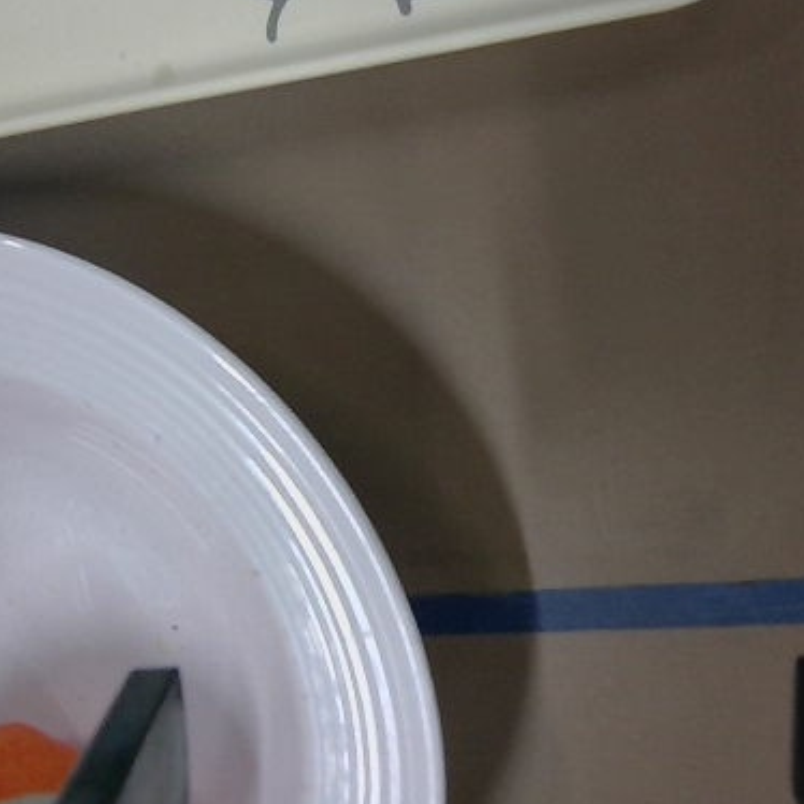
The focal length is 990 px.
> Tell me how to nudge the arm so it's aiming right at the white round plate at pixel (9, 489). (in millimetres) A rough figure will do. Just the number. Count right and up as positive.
(-108, 12)
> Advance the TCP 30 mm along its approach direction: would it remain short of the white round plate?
Yep
